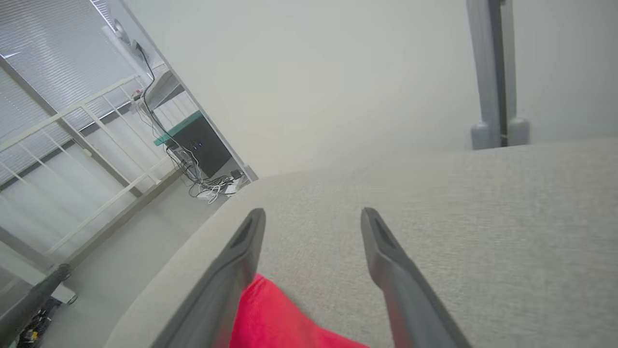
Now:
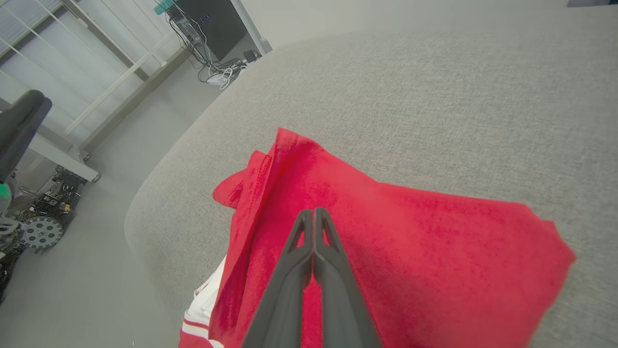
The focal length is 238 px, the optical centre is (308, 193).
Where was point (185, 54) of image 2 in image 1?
[178, 174]
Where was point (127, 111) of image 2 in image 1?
[116, 226]
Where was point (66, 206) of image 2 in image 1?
[34, 333]
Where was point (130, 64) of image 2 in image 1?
[126, 184]
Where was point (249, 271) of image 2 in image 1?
out of view
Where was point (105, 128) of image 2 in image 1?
[91, 245]
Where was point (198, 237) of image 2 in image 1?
out of view
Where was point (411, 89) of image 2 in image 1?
[345, 232]
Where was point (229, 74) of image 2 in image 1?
[217, 190]
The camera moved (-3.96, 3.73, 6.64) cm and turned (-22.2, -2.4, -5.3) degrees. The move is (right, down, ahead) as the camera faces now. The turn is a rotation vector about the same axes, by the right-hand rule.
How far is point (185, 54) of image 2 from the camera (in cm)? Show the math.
Match in image 1: (178, 174)
Lens distortion: small
Corrected for the turn = (178, 174) rotated by (22.2, 2.4, 5.3) degrees = (183, 61)
Parallax in y = 61 - 54 = 7 px, too small to triangulate
Depth by eye ≈ 238.0 cm
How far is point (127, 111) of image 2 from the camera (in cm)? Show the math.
Match in image 1: (116, 226)
Lens distortion: small
Corrected for the turn = (116, 226) rotated by (22.2, 2.4, 5.3) degrees = (128, 115)
Parallax in y = 115 - 111 = 4 px, too small to triangulate
Depth by eye ≈ 224.2 cm
